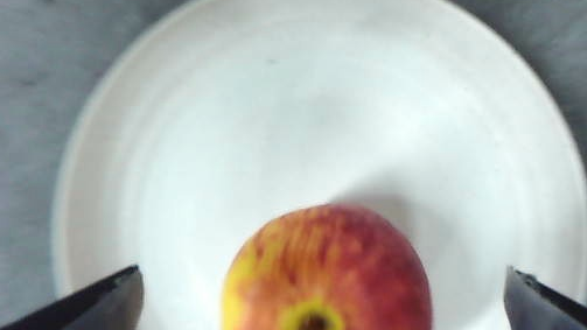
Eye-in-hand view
Query: Should the apple at 328,309 go down or up in the frame in order to reach the plate at 302,76?
Result: up
Query: Horizontally, is the plate at 302,76 to the left or right of the gripper in the frame?
Result: left
Query: So if the arm pushes the gripper 5 centimeters forward, do the fingertips end up past the plate at 302,76 or not? Return a boolean.
Result: false
